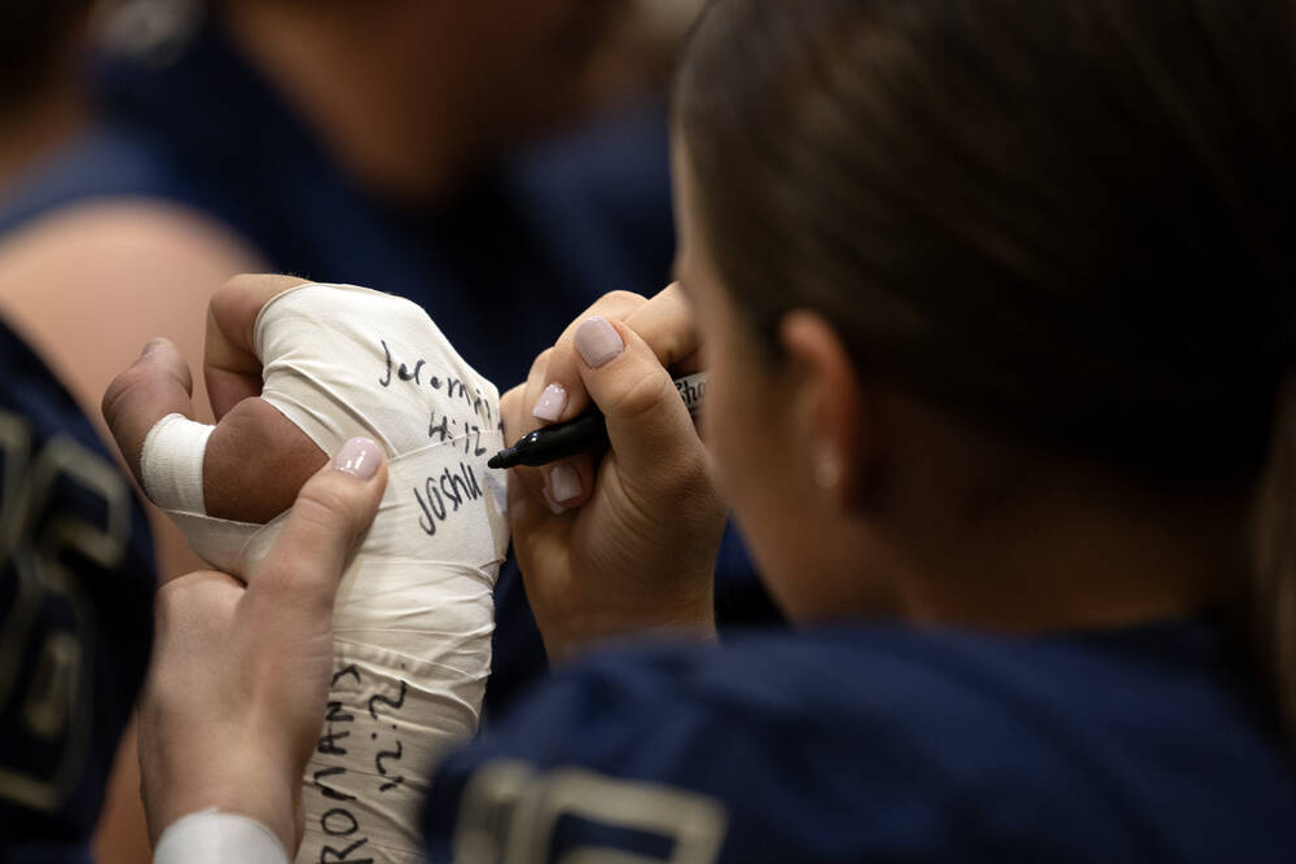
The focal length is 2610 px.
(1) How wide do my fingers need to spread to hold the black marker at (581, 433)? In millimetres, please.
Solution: 12 mm.
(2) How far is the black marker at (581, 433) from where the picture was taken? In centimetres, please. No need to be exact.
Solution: 92 cm.
